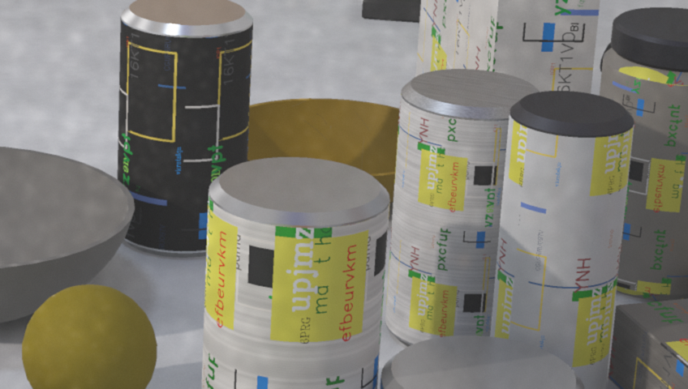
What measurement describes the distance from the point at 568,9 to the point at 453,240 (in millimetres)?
204

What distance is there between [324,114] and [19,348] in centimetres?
31.7

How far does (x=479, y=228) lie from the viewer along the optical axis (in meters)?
0.961

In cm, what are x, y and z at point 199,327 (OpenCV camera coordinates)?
(-6.8, 6.3, 100.4)

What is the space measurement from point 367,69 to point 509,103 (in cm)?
46.5

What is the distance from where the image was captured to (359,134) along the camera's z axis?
4.032ft

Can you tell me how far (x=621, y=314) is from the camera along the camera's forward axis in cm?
95.8

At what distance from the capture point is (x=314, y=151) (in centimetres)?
122.4

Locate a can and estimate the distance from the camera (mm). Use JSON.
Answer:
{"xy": [563, 227], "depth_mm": 904}

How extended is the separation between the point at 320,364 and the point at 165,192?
231 mm

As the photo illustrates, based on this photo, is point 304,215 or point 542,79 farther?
point 542,79

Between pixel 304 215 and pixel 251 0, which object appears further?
pixel 251 0

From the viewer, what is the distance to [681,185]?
1039 mm

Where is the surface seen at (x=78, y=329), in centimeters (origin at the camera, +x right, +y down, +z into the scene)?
(-10.9, 5.5, 87.8)

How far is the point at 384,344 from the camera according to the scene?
0.997 metres

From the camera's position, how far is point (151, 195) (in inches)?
42.19

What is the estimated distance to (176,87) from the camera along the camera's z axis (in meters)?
1.049
